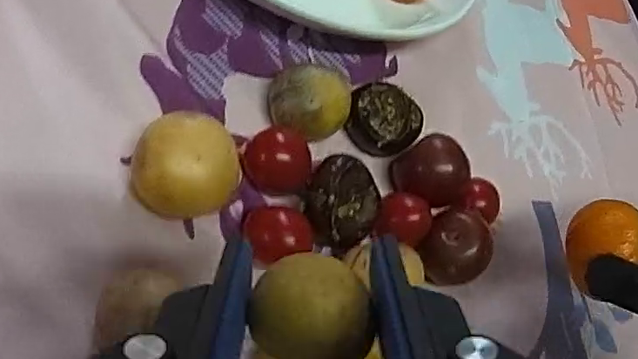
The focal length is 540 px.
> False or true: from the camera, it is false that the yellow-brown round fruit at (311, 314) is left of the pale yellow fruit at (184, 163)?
True.
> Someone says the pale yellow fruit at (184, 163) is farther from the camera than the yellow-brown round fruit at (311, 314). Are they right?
Yes.
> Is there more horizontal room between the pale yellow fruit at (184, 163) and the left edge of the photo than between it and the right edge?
No.
